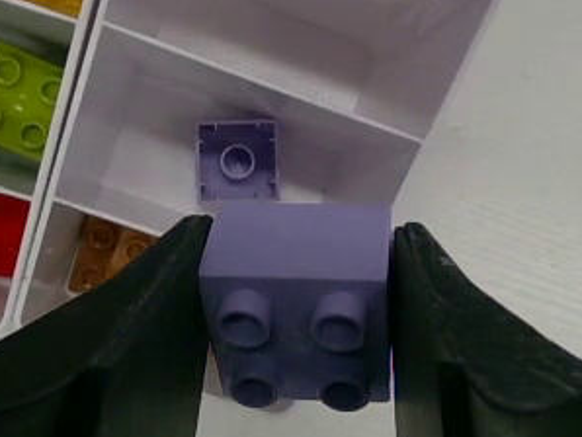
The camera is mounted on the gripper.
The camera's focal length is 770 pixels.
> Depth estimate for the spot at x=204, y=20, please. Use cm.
30.8 centimetres
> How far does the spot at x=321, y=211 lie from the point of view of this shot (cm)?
13.3 centimetres
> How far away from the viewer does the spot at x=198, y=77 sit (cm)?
23.9 centimetres
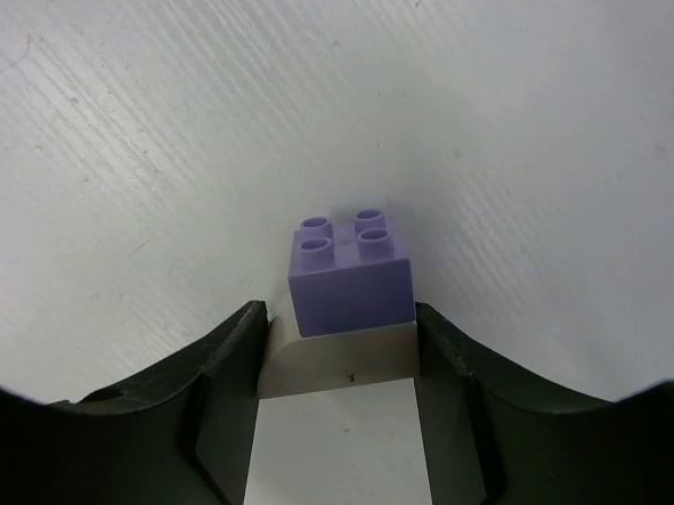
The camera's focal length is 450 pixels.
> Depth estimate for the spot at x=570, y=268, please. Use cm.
14.5 centimetres
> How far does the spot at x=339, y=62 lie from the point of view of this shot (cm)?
13.0 centimetres
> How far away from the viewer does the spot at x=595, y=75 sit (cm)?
12.6 centimetres
